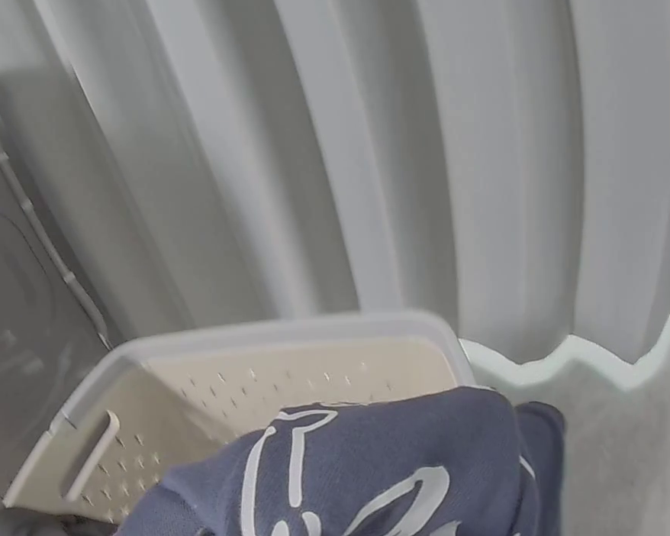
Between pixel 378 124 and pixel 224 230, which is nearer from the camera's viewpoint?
pixel 378 124

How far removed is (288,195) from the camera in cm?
60.9

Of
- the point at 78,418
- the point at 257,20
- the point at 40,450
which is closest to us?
the point at 40,450

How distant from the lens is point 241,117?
21.29 inches

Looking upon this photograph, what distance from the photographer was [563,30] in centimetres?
46.3

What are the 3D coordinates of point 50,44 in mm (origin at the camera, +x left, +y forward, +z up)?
(499, 569, 440)

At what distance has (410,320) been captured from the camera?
0.35 metres

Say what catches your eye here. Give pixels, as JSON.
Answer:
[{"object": "navy garment", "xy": [410, 524]}]

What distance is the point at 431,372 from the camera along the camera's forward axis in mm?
333

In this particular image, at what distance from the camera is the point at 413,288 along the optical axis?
2.122ft

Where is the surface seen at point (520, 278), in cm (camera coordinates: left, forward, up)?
(-29.3, 61.5, -1.1)

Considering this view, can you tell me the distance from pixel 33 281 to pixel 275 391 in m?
0.48

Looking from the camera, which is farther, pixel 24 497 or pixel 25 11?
pixel 25 11

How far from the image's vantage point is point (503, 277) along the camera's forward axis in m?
0.64

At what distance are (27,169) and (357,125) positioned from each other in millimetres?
599

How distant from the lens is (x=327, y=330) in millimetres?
373

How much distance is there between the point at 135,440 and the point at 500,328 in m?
0.60

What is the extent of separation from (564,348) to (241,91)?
0.69 m
